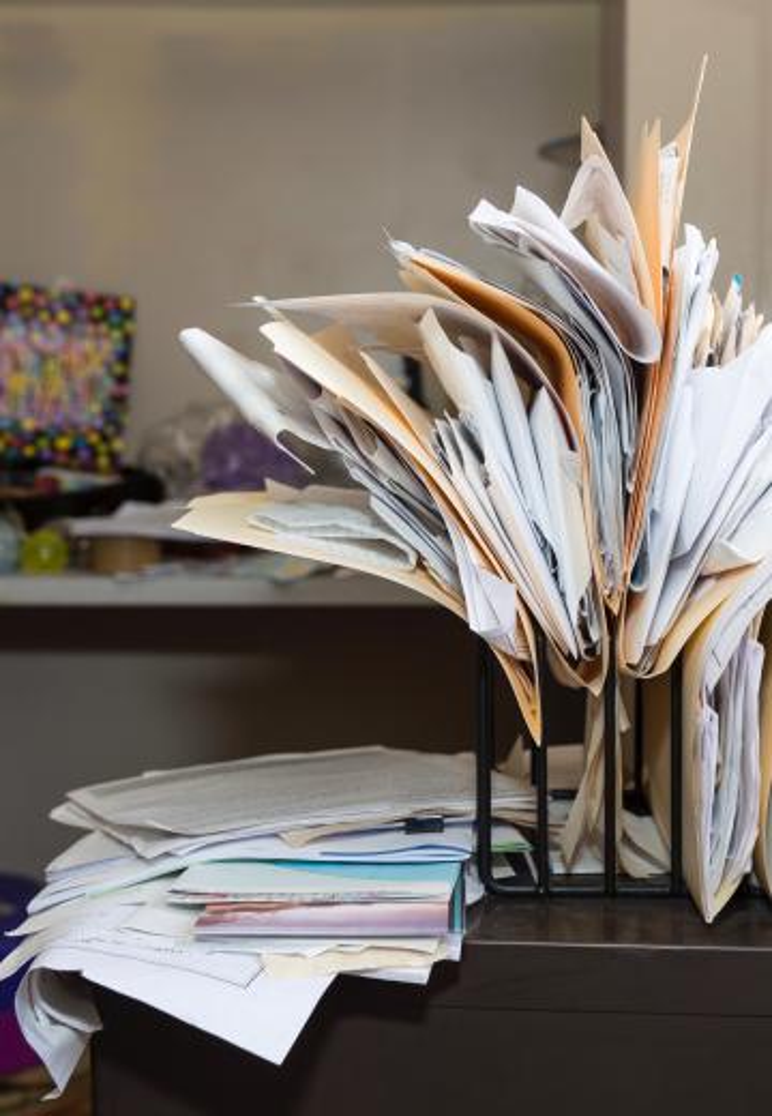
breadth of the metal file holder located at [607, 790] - 0.17 m
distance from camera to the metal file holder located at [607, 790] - 1.31 m
